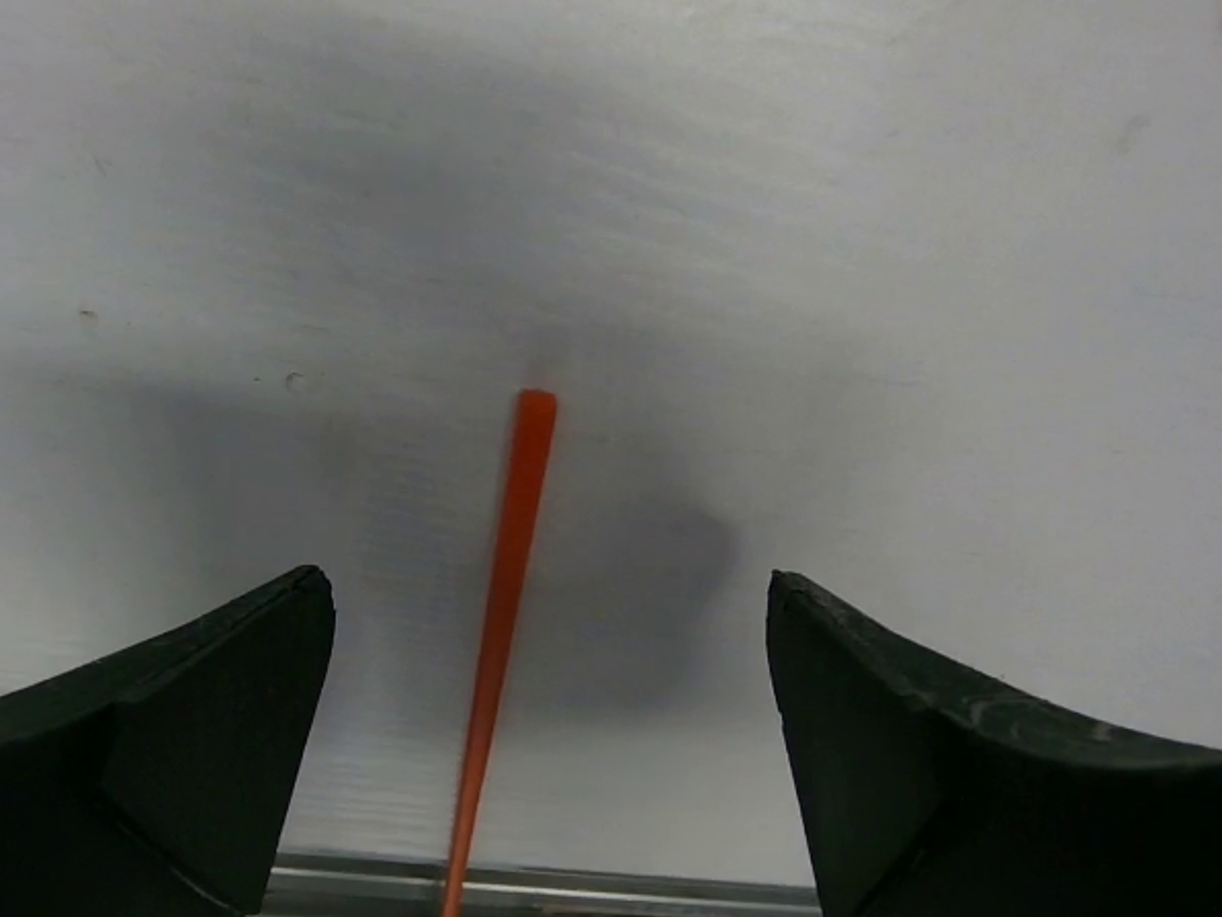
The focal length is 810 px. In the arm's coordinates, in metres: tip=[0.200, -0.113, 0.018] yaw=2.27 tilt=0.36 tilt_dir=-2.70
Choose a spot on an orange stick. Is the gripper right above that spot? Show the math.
Orange stick: pixel (504, 615)
Spot straight below the gripper: (541, 544)
Error right in the image ≈ -0.008 m
Error up in the image ≈ -0.018 m
Image right, in the arm's axes = (cos(yaw), sin(yaw)) = (cos(2.27), sin(2.27)) = (-0.644, 0.765)
Image up, in the arm's axes = (-sin(yaw), cos(yaw)) = (-0.765, -0.644)
Move = error right × image right + error up × image up = -0.008 × (-0.644, 0.765) + (-0.018) × (-0.765, -0.644) = (0.019, 0.005) m
Goal = tip + move = (0.200, -0.113) + (0.019, 0.005) = (0.219, -0.108) m
Distance to move = √(0.019² + 0.005²) = 0.01965 m
Lined up (within 0.02 m)? 0.01965 < 0.02, so yes
